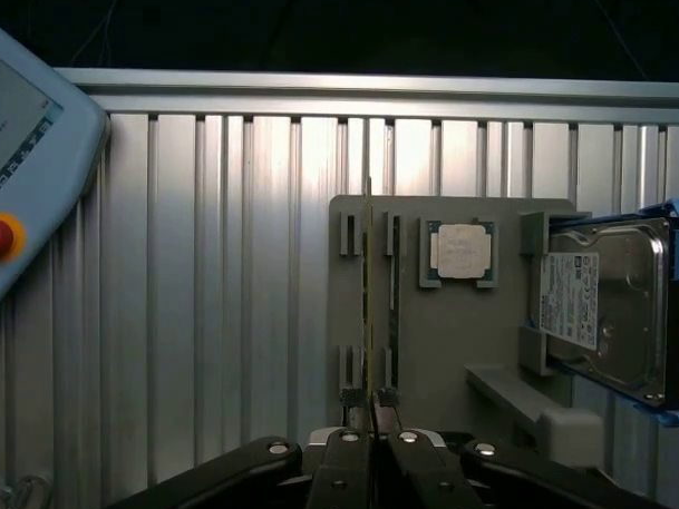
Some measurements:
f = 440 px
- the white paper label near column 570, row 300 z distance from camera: 11.9 inches
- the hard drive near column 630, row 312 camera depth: 9.6 inches
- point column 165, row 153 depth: 14.5 inches
